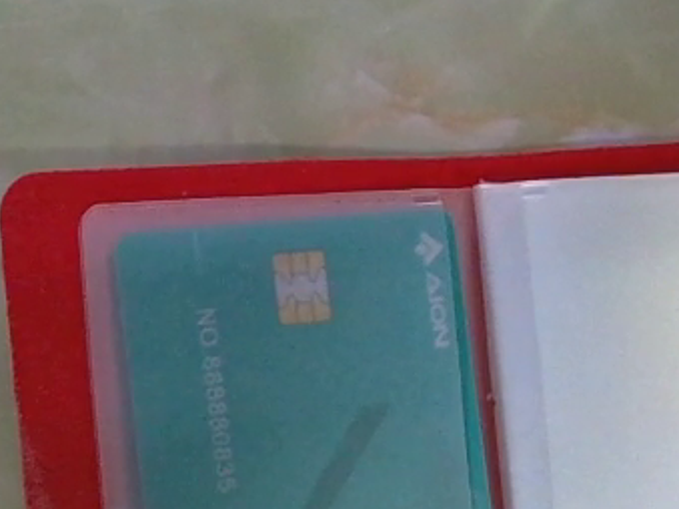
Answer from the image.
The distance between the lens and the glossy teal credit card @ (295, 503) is 0.12 meters.
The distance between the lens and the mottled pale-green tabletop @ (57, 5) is 0.13 meters.
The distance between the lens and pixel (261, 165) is 0.13 meters.
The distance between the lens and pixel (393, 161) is 0.14 meters.
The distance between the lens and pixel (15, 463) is 0.12 meters.
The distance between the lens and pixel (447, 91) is 0.14 meters.
